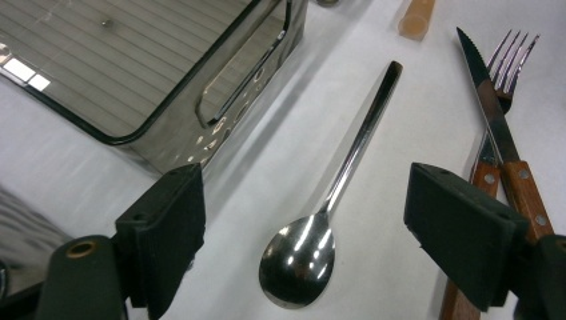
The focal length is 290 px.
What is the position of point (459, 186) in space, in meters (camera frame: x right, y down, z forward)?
(0.048, 0.007, 0.079)

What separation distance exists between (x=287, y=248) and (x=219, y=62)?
0.344ft

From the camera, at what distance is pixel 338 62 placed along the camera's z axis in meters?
0.213

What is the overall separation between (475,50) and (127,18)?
0.262m

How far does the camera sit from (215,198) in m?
0.175

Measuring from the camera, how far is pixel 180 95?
11.4 cm

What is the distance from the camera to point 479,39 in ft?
0.736

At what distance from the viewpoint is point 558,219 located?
0.577 ft

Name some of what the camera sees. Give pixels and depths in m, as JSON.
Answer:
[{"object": "steel spoon", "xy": [321, 220], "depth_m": 0.172}]

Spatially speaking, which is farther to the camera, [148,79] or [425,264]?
[148,79]

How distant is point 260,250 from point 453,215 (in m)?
0.113

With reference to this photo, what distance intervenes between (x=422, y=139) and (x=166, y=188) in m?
0.171

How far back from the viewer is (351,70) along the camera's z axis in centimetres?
21.1

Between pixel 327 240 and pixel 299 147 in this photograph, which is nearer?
pixel 327 240

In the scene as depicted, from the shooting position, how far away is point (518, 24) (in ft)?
0.757

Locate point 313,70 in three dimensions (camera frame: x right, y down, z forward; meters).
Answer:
(0.022, -0.066, 0.210)

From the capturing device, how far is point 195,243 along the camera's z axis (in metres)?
0.084
